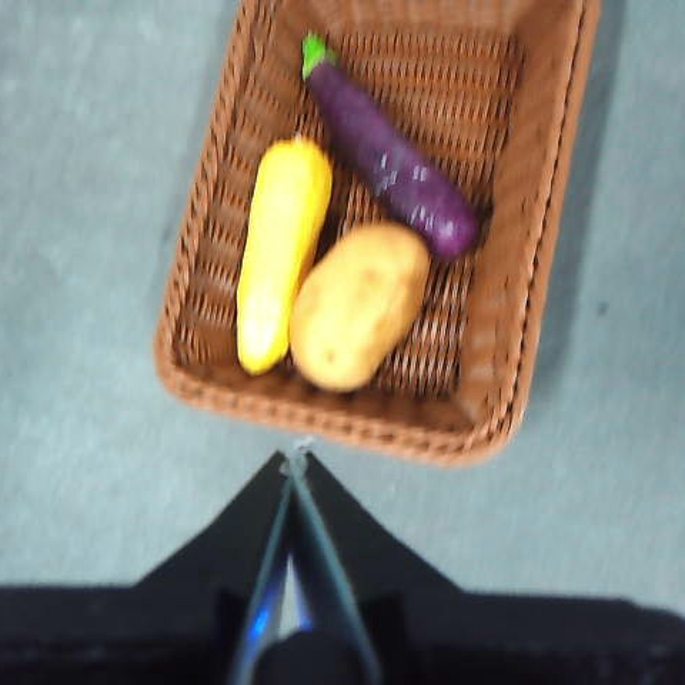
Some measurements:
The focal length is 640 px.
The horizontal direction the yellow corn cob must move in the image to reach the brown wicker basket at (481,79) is right.
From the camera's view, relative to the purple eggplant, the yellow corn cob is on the left.
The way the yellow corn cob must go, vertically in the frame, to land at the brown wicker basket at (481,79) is up.
